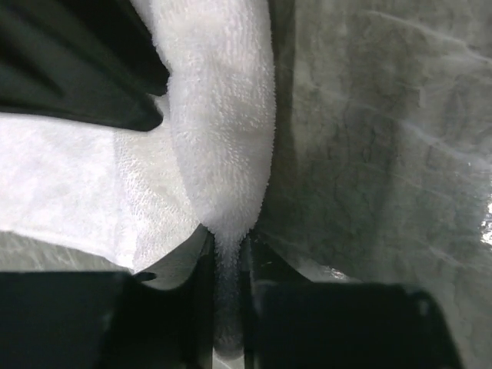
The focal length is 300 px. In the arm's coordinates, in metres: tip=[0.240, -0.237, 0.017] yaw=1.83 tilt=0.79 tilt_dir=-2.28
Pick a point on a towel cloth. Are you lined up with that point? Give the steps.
Towel cloth: pixel (167, 178)
Going straight down, the gripper lands at: (239, 218)
Gap right in the image: about -0.029 m
Gap up in the image: about 0.021 m
Image right, in the arm's axes = (cos(yaw), sin(yaw)) = (cos(1.83), sin(1.83)) = (-0.256, 0.967)
Image up, in the arm's axes = (-sin(yaw), cos(yaw)) = (-0.967, -0.256)
Move = gap right * image right + gap up * image up = -0.029 * (-0.256, 0.967) + 0.021 * (-0.967, -0.256) = (-0.013, -0.033) m
New position = tip + move = (0.240, -0.237) + (-0.013, -0.033) = (0.227, -0.270) m
Length of the move = sqrt((-0.013)^2 + (-0.033)^2) = 0.035 m
Lined up (within 0.02 m)? 0.035 >= 0.02, so no
